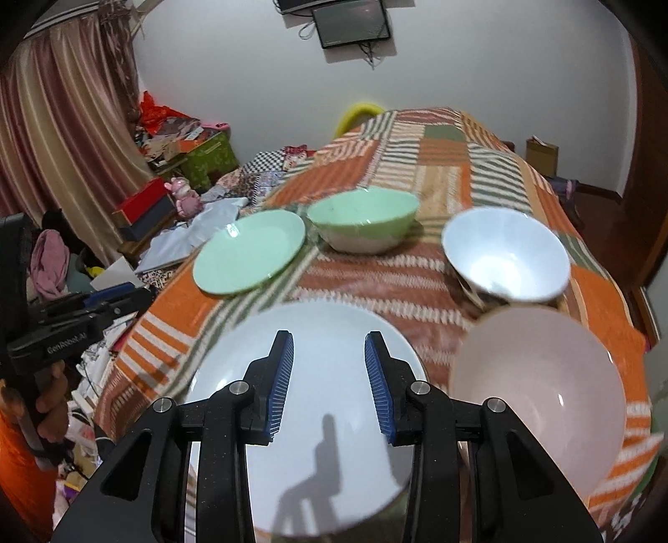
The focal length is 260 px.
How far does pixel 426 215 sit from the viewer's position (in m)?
0.37

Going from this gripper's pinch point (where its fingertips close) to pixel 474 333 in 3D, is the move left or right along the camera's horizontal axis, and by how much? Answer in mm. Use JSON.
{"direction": "right", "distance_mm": 100}

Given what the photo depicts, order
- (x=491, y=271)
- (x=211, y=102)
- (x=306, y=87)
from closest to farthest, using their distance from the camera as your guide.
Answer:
(x=491, y=271), (x=306, y=87), (x=211, y=102)

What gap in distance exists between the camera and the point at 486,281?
0.24 m

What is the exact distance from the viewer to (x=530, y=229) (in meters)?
0.23

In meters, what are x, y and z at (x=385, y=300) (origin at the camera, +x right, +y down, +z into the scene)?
(0.057, 0.023, 0.245)

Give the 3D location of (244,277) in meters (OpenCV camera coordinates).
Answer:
(-0.112, -0.001, 0.339)

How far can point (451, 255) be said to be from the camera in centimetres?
22.6

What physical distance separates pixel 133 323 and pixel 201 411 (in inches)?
29.71

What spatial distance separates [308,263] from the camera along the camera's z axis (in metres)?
0.32

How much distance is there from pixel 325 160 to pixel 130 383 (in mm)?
643

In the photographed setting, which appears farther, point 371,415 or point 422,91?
point 422,91

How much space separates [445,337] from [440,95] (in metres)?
1.56

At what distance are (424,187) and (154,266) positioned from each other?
32.67 inches

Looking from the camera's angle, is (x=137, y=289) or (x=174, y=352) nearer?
(x=137, y=289)

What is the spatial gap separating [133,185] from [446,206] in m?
1.90

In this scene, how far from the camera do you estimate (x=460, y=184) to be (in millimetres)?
404

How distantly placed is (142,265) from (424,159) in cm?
93.4

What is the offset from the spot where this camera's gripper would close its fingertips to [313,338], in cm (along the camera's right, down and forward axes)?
(-1.3, 1.6, 9.1)

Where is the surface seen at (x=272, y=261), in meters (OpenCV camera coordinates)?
(-0.075, -0.023, 0.352)

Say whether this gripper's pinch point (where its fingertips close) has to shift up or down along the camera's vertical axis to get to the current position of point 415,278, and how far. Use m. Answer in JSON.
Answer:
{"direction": "up", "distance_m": 0.036}

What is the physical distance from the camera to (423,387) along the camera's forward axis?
7.4 cm

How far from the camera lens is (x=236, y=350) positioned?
22.4 centimetres

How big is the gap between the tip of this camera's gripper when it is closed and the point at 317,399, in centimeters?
8.3

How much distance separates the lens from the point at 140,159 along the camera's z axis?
1.32 metres

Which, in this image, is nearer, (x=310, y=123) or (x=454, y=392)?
(x=454, y=392)

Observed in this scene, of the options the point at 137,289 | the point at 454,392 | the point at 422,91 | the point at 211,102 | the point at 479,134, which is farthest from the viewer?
the point at 211,102
